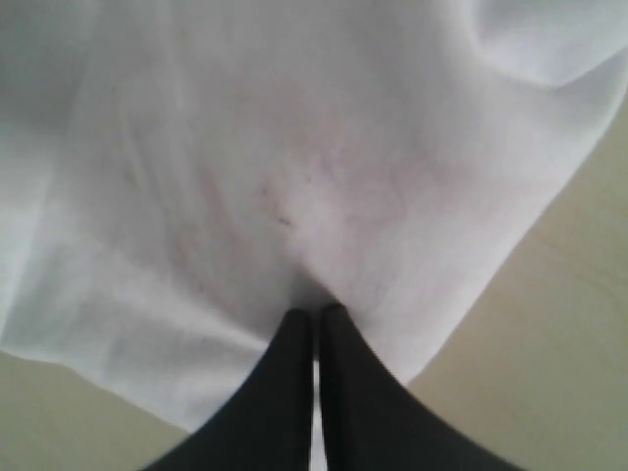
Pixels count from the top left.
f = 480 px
Under 19 cm from the camera, pixel (187, 304)?
Yes.

I'm trying to figure out if pixel (505, 254) or pixel (135, 425) is closer to the camera. Which?
pixel (505, 254)

Tell me how far into the scene the pale beige table at (549, 335) sits, measured from the camera. Give it in cm.
14.3

